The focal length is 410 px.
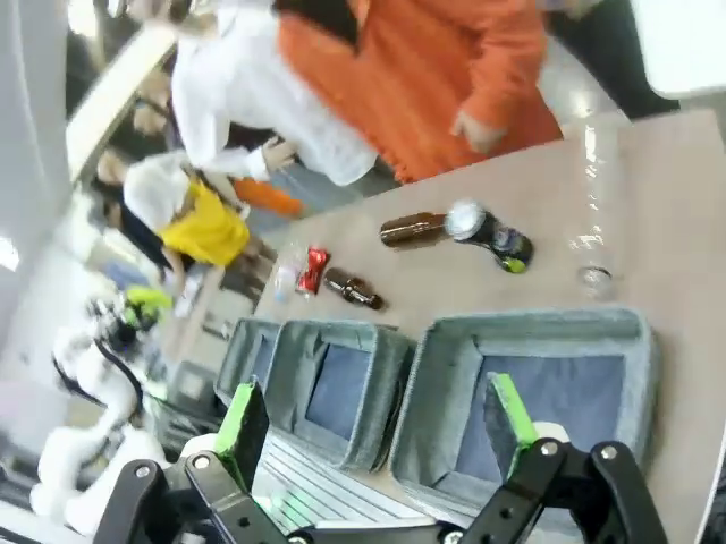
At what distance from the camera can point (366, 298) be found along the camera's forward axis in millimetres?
758

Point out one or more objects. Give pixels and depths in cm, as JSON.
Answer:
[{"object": "worktop", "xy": [453, 283], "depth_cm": 65.2}, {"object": "crushed red can", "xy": [312, 269], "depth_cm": 99.9}, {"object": "black can", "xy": [490, 235], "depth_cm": 50.3}, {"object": "brown bottle", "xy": [408, 230], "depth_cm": 73.8}]

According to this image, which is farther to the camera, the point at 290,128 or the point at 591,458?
the point at 290,128

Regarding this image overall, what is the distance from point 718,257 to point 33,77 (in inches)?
147.70

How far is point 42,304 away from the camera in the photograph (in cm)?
411.8

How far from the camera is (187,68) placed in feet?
3.331

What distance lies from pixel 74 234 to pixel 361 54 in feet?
18.892

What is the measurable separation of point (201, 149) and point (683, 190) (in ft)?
4.109

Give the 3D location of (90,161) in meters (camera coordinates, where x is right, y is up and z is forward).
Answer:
(-3.448, 1.502, 4.246)

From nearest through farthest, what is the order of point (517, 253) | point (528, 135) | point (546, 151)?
point (517, 253), point (546, 151), point (528, 135)

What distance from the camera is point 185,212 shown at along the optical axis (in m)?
2.455

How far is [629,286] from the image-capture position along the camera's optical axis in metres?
0.415

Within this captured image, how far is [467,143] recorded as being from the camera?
75.2cm

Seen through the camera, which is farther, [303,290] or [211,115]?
[211,115]

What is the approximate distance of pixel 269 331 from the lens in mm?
1050

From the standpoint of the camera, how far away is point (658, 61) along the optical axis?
48.8 cm

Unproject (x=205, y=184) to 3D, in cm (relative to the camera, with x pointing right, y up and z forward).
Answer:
(-111.0, 67.8, 270.2)

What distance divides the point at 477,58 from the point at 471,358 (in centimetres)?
50.1
